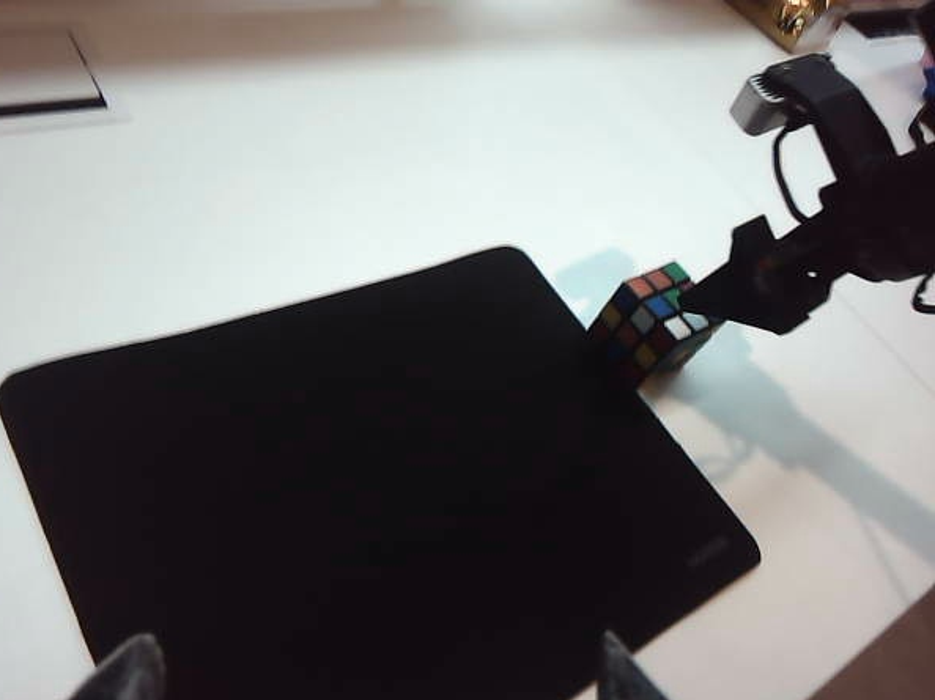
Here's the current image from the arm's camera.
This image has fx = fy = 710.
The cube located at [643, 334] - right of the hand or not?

yes

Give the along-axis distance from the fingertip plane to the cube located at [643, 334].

375 mm

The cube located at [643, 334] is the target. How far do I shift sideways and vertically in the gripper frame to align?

140 mm to the right; 128 mm down

